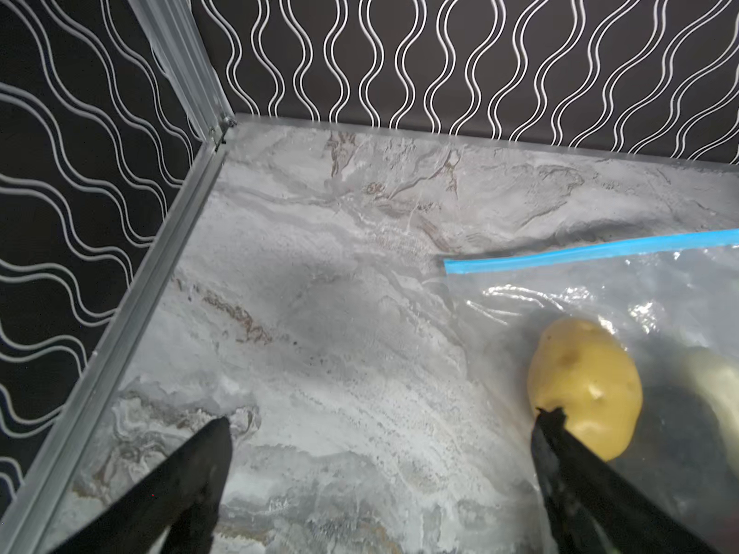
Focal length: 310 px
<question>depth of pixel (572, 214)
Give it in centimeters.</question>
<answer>32.4 centimeters</answer>
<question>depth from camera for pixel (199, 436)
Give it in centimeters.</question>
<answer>8.6 centimeters</answer>
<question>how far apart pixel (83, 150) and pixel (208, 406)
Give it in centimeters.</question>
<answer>22.9 centimeters</answer>
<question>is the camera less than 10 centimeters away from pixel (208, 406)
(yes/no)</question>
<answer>no</answer>
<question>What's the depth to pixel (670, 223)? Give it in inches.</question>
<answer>12.7 inches</answer>
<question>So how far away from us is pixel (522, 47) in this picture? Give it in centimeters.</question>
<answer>32.0 centimeters</answer>
